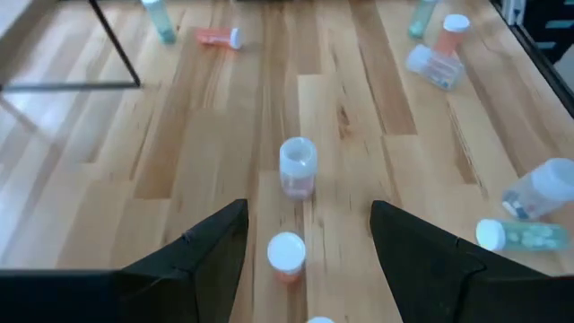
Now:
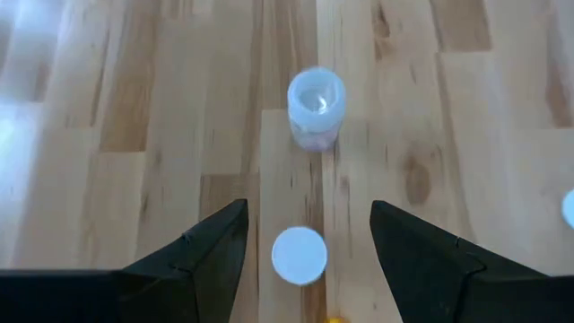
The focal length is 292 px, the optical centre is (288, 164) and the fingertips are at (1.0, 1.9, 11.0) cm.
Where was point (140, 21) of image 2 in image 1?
[175, 110]
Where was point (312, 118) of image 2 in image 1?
[297, 168]
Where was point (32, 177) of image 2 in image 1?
[77, 216]
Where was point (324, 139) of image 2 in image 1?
[305, 190]
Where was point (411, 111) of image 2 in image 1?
[366, 173]
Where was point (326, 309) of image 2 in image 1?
[307, 317]
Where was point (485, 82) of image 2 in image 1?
[415, 154]
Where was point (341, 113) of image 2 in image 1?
[315, 169]
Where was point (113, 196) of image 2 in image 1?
[140, 231]
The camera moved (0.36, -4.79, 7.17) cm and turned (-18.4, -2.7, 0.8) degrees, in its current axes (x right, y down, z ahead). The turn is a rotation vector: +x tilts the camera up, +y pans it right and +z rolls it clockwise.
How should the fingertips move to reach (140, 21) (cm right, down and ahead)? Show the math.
Same point in image 1: (175, 110)
Lens distortion: small
Without the rotation = (175, 110) rotated by (18.4, 2.7, -0.8) degrees = (177, 7)
Shift in x = 177 - 140 = 37 px
Pixels from centre = 177 - 288 = -111 px
Depth = (focal length × move right - pixels from centre × move ahead) / shift = (292 × 0.36 - (-111) × 7.17) / 37 = (105.12 - (-795.87)) / 37 = 900.99 / 37 = 24.4 cm
Right of the camera ≈ -12.6 cm
Down from the camera ≈ -12.1 cm
From the fingertips = (right, down, depth) - fingertips = (-12.6, -12.1, 24.4) - (1.0, 1.9, 11.0) = (-13.6, -14.0, 13.4) cm
Between the fingers? no
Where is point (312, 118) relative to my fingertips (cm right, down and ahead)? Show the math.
Same point in image 1: (297, 168)
Lens distortion: small
Without the rotation = (297, 168) rotated by (18.4, 2.7, -0.8) degrees = (311, 71)
Shift in y = 71 - 118 = -47 px
Pixels from centre = 71 - 164 = -93 px
Depth = (focal length × move down - pixels from centre × move ahead) / shift = (292 × (-4.79) - (-93) × 7.17) / (-47) = (-1398.68 - (-666.81)) / (-47) = -731.87 / (-47) = 15.6 cm
Right of the camera = (x - centre x) × depth / focal length = (312 - 288) × 15.6 / 292 = 1.3 cm
Down from the camera = (y - centre y) × depth / focal length = (118 - 164) × 15.6 / 292 = -2.5 cm
From the fingertips = (right, down, depth) - fingertips = (1.3, -2.5, 15.6) - (1.0, 1.9, 11.0) = (0.3, -4.4, 4.6) cm
Between the fingers? no
